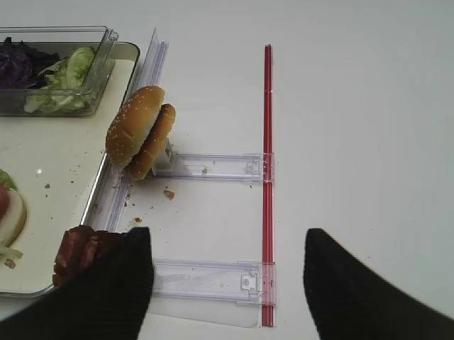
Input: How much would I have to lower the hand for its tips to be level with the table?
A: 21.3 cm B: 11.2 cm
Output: A
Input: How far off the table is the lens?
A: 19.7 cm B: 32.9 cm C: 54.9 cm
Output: B
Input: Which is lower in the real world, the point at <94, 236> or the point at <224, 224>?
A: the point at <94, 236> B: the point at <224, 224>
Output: B
